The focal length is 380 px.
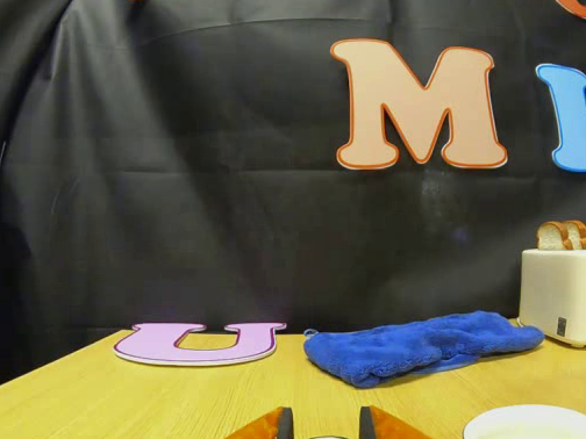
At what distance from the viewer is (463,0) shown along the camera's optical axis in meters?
0.73

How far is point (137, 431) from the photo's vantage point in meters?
0.25

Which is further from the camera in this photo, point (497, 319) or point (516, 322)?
point (516, 322)

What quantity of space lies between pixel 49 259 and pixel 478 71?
1070mm

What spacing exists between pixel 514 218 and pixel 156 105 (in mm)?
822

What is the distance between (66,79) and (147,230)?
50.7 centimetres

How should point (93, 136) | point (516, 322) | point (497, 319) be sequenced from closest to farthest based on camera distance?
point (497, 319)
point (516, 322)
point (93, 136)

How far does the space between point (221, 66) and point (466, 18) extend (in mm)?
604

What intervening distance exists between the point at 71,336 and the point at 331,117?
77.1cm

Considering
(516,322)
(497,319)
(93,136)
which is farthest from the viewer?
(93,136)

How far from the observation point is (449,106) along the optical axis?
0.70 metres

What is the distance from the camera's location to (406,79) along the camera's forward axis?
0.70 meters

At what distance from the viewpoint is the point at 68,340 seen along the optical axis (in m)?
0.69

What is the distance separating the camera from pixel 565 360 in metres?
0.38

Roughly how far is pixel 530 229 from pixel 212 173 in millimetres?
687

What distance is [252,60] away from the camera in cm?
72.3

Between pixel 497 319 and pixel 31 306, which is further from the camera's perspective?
pixel 31 306

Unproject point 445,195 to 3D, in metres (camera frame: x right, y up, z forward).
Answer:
(0.305, 0.058, 0.700)

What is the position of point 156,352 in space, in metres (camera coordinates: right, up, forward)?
(-0.206, -0.217, 0.490)

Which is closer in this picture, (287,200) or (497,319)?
(497,319)

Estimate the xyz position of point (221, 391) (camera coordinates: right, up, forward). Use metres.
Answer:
(-0.084, -0.216, 0.369)

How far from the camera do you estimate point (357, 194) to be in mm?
708

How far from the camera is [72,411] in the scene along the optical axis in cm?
26.8
